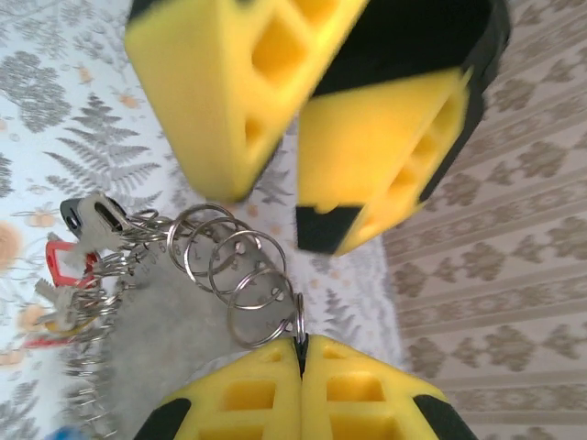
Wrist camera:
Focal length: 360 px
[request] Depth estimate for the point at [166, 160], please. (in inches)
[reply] 14.9 in
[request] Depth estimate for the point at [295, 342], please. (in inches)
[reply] 3.4 in
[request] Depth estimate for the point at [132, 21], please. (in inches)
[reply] 2.5 in
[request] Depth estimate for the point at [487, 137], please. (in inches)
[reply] 26.2 in
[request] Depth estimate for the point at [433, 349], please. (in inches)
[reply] 24.7 in
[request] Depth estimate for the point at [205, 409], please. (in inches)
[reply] 2.4 in
